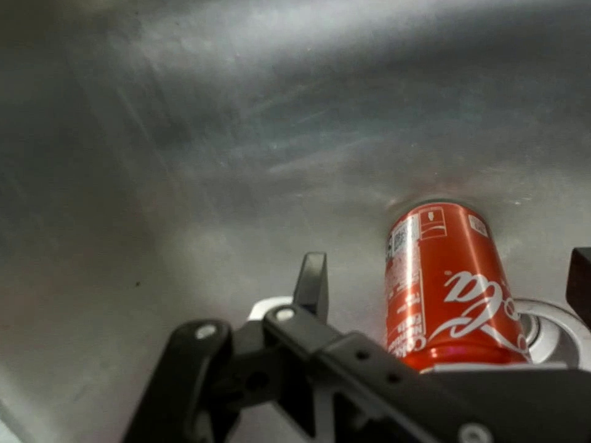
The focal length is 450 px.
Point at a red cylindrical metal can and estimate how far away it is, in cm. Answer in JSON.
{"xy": [453, 325], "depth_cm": 14.5}
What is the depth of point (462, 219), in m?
0.203
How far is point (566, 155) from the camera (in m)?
0.205
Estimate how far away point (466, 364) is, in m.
0.125
